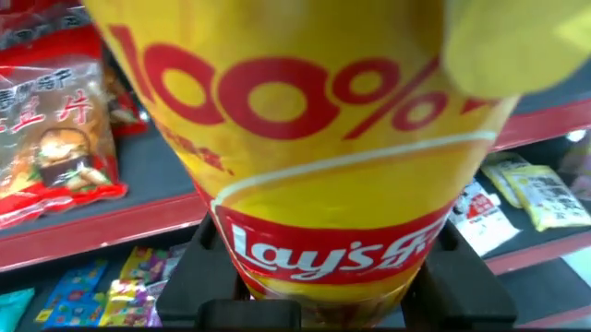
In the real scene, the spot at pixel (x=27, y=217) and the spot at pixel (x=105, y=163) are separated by 3.9 inches, point to point.
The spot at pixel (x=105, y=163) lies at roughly 14.0 inches from the camera.
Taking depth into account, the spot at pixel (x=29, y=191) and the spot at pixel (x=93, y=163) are 2.9 inches apart.
